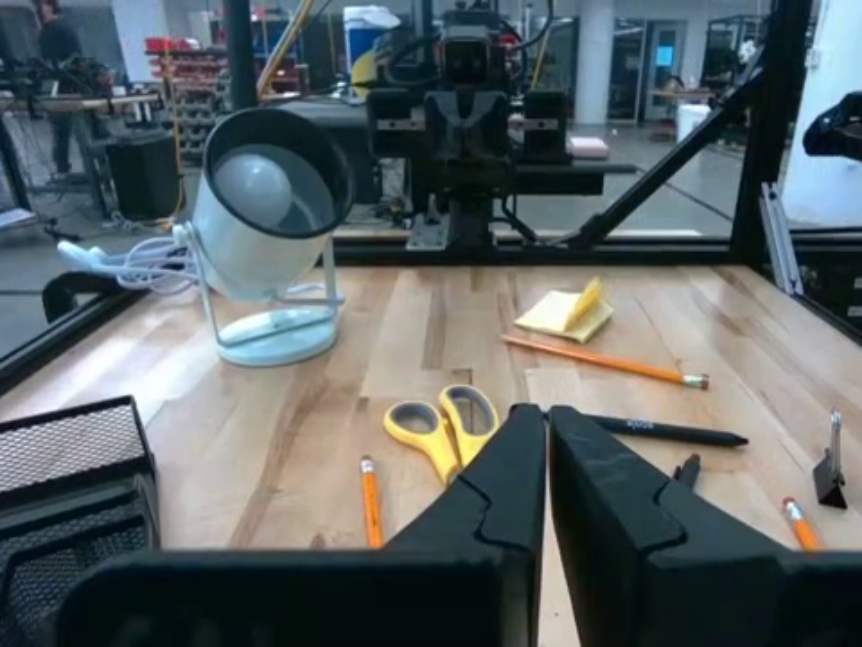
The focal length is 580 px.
Input: What left-right shift would put the TCP in line with the thin orange pencil seen at (367, 460)? Use a full sentence.
Output: The horizontal offset in the image from the tool tip to the thin orange pencil seen at (367, 460) is 9.3 cm left.
Input: What left-right shift would put the TCP in line with the scissors seen at (430, 441)? Use a full sentence.
Output: The horizontal offset in the image from the tool tip to the scissors seen at (430, 441) is 5.4 cm left.
Input: What left-right shift would put the TCP in line with the organizer seen at (35, 486)? Use a full sentence.
Output: The horizontal offset in the image from the tool tip to the organizer seen at (35, 486) is 25.5 cm left.
